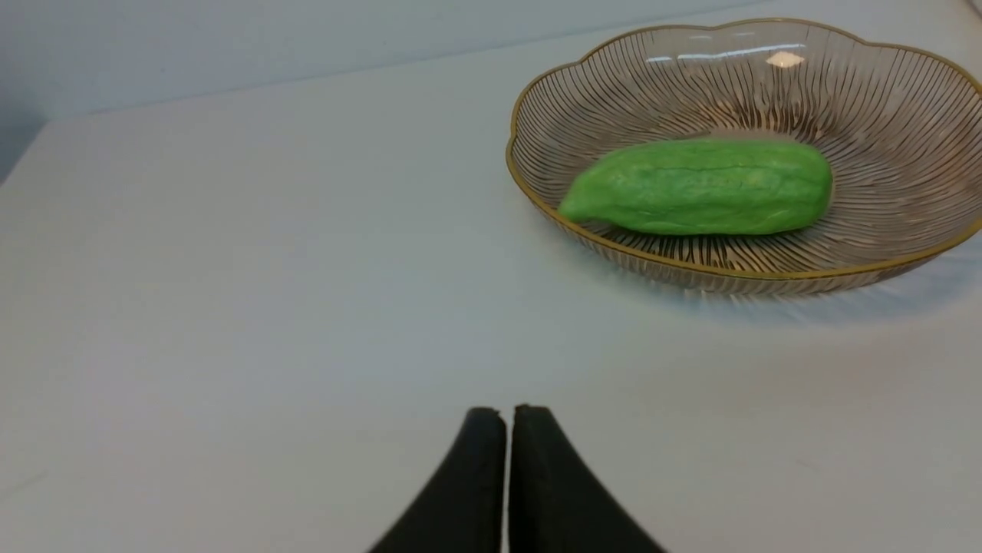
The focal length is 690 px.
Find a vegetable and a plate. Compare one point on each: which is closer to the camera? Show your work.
Vegetable: at (702, 187), depth: about 31.5 cm
Plate: at (882, 92), depth: about 39.3 cm
Depths: 31.5 < 39.3
Closer to the camera: vegetable
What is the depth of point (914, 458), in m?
0.257
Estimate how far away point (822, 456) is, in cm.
26.2
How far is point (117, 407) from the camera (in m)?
0.315
